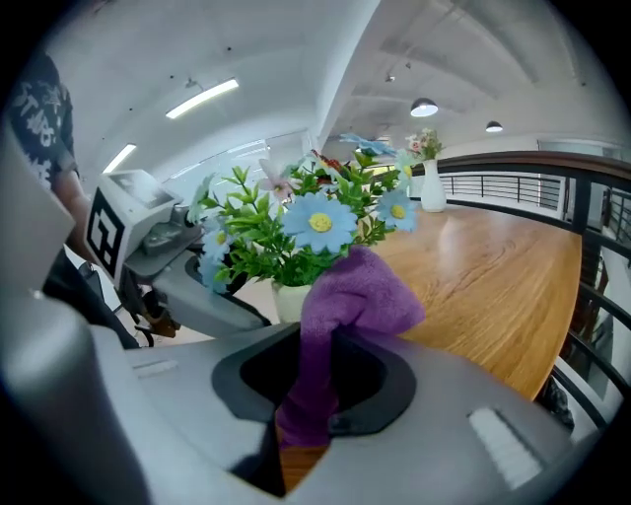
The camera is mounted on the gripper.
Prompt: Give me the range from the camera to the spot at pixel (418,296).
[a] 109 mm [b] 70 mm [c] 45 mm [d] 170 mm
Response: d

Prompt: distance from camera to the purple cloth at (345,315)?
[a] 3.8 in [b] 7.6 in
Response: a

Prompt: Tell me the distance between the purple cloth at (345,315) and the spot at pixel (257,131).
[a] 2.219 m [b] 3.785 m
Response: b

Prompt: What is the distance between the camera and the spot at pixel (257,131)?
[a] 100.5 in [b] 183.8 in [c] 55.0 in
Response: a

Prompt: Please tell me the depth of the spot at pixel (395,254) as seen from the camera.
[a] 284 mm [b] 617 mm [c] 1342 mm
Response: a

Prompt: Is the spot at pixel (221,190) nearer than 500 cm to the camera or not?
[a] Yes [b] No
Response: a

